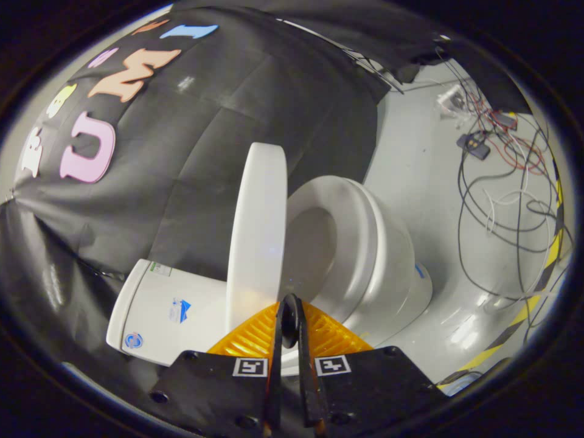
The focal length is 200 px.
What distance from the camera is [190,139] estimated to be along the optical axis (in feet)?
1.832

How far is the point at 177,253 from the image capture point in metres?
0.669

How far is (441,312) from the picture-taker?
13.20 inches

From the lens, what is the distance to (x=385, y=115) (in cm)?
81.3

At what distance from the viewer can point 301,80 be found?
0.598 meters

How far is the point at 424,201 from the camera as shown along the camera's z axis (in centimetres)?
52.9

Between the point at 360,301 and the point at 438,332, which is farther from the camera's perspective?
the point at 438,332

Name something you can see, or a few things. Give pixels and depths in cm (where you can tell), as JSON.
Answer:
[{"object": "lid", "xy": [256, 232]}, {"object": "small green-edged label", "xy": [160, 267], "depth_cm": 45.2}, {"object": "round blue-and-red sticker", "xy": [133, 340]}, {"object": "small blue-and-white sticker", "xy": [179, 311], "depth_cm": 35.9}, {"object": "grey floor", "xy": [431, 182], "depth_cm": 52.3}, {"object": "white toilet bowl", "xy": [381, 267], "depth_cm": 17.8}]

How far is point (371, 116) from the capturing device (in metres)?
0.764

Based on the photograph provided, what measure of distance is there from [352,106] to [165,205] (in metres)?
0.879

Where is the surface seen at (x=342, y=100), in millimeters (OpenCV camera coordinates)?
(215, -576, 682)

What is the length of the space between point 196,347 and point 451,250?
662 millimetres

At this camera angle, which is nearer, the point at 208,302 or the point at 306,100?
the point at 208,302

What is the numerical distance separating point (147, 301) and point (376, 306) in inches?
18.32

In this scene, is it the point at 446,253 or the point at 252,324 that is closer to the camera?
the point at 252,324

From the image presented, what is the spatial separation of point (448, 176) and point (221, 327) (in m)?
0.785

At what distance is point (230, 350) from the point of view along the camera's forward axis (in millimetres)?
82

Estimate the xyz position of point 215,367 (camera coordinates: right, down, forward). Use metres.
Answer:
(-0.033, 0.074, 0.059)
